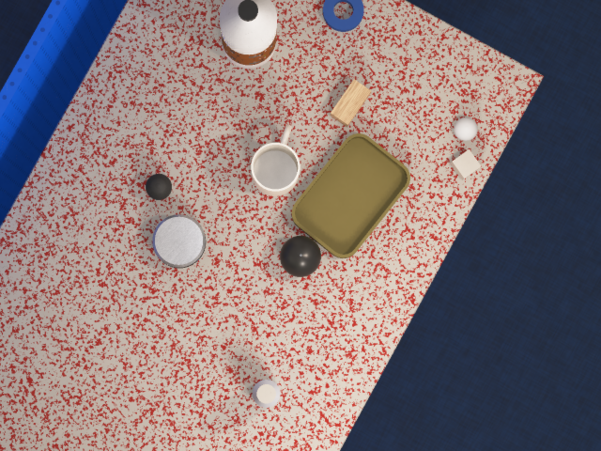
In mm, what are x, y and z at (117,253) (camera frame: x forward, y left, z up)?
(3450, 295, -45)

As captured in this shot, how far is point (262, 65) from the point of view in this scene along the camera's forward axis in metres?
3.48

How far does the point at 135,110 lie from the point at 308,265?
1.254 ft

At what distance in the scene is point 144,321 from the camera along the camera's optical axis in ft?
11.30

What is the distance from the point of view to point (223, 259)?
3.45 metres

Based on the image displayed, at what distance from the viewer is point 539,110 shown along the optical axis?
4.28m

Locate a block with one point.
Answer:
(350, 102)

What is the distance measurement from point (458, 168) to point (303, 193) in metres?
0.25

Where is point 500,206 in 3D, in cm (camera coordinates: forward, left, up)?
(426.8, -39.8, 3.8)

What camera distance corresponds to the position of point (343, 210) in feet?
11.35

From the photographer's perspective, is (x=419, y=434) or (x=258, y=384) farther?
(x=419, y=434)

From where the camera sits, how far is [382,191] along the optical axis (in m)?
3.46

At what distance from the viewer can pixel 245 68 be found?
3.47 metres

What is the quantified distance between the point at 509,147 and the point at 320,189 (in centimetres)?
90.8

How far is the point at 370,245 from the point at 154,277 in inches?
13.89

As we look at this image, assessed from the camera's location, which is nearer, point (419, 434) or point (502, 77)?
point (502, 77)

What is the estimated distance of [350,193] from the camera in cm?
346.1

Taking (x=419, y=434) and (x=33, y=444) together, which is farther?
(x=419, y=434)
